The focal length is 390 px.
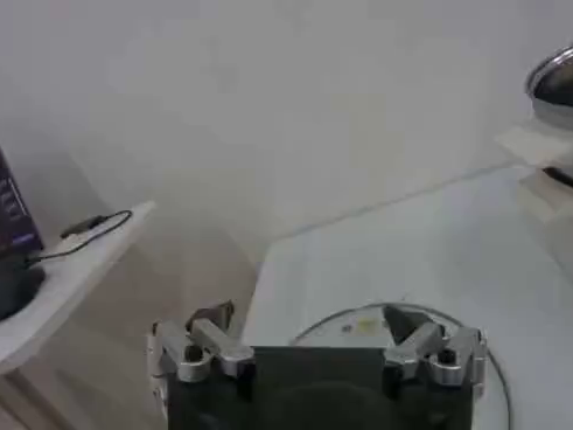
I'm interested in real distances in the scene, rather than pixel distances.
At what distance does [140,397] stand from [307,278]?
2.612 ft

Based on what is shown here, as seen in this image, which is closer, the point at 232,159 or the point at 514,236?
the point at 514,236

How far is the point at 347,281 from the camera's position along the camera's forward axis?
0.612 m

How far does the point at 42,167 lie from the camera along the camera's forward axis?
84.7 centimetres

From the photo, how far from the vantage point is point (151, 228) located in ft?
2.881

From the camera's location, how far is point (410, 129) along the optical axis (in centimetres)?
69.8

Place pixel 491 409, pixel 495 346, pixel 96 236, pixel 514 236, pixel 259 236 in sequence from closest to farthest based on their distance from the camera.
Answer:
pixel 491 409, pixel 495 346, pixel 514 236, pixel 96 236, pixel 259 236

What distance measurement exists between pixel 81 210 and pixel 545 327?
0.895 meters

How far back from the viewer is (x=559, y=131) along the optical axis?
12.55 inches

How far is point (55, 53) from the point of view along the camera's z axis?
0.727 m

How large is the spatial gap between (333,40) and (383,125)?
0.568 ft

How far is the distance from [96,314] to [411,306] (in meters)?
0.852

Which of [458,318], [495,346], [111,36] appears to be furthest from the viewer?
[111,36]

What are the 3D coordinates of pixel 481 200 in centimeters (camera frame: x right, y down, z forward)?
(32.7, -2.4, 64.0)

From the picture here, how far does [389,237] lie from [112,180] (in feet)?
1.941

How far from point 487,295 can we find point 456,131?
1.108 feet

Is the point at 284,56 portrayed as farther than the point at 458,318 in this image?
Yes

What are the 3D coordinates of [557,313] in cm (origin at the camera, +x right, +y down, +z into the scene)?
(29.0, 10.6, 40.6)

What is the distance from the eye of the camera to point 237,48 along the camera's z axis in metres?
0.677

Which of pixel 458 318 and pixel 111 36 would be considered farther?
pixel 111 36

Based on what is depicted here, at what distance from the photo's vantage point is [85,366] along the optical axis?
110.6cm

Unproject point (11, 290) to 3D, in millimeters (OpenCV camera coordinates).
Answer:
(-362, 99, 506)

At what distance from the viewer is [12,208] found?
0.710 metres
